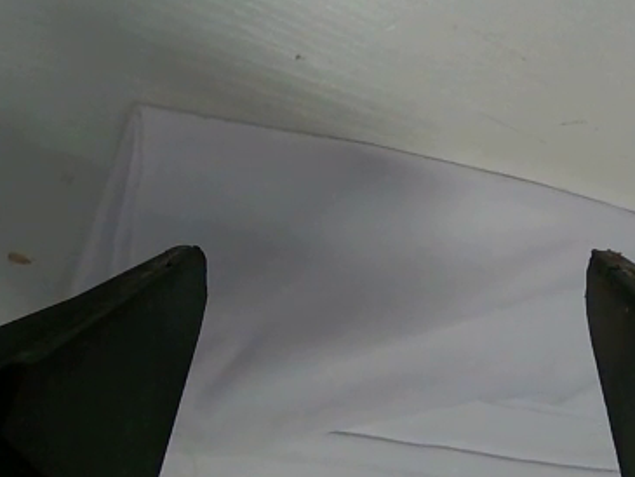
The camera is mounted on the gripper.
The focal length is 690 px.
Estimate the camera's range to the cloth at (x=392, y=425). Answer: 0.276 metres
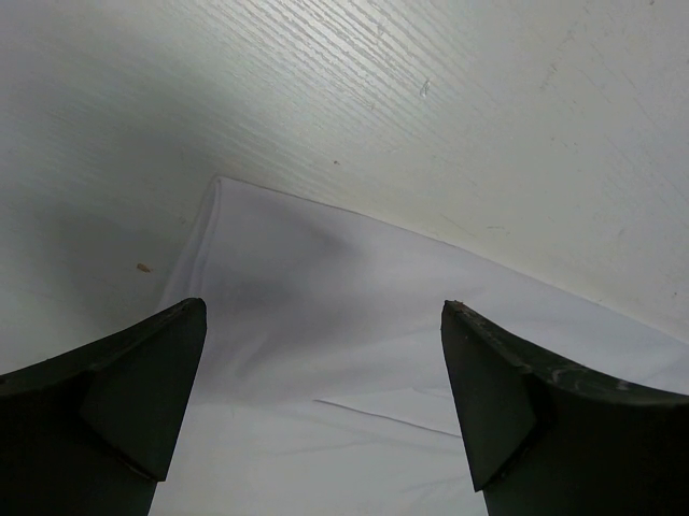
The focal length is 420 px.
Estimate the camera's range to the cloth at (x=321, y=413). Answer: 0.264 metres
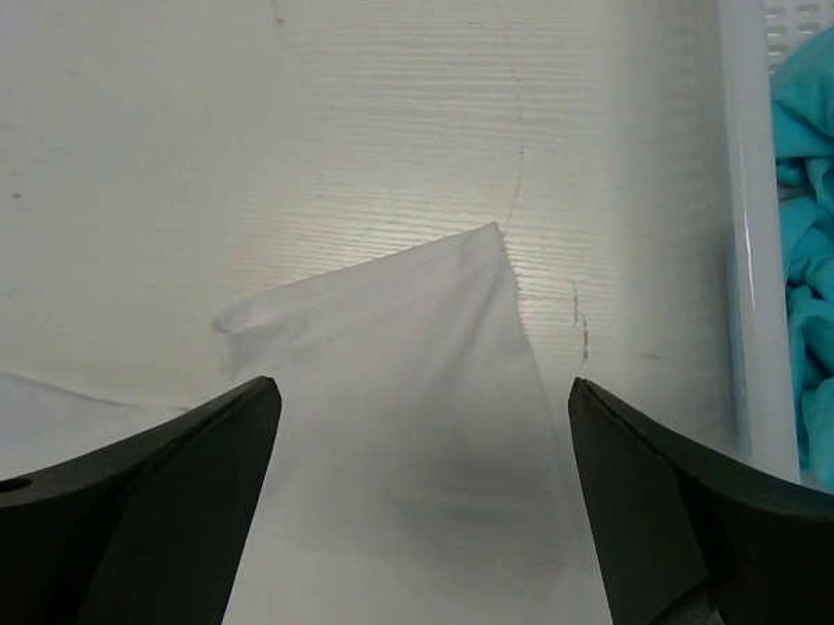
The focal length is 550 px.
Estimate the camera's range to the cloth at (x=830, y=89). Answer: 0.216 metres
